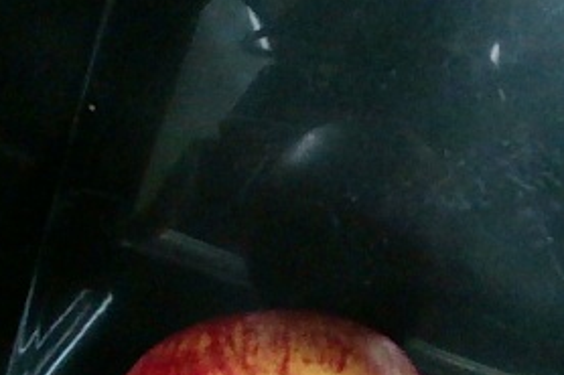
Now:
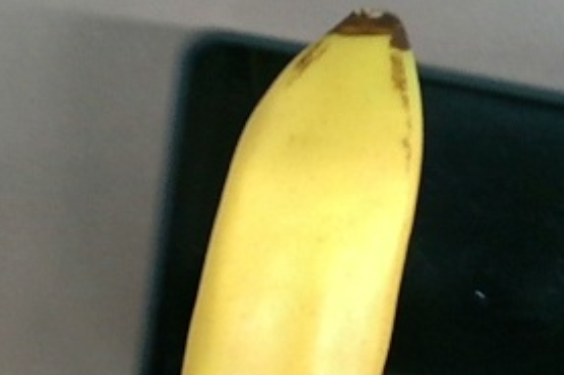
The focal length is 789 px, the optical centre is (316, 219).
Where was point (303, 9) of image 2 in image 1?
out of view
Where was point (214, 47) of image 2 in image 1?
out of view
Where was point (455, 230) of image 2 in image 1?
out of view
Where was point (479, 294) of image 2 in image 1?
out of view
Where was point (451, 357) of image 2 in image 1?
out of view
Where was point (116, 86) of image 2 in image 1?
out of view
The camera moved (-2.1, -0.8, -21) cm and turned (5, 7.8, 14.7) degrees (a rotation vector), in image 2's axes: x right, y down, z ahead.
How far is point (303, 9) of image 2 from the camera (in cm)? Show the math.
Match in image 1: out of view, so can't triangulate
Depth by eye ≈ 36.0 cm
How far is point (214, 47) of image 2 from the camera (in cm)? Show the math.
Match in image 1: out of view, so can't triangulate
Depth by eye ≈ 27.2 cm
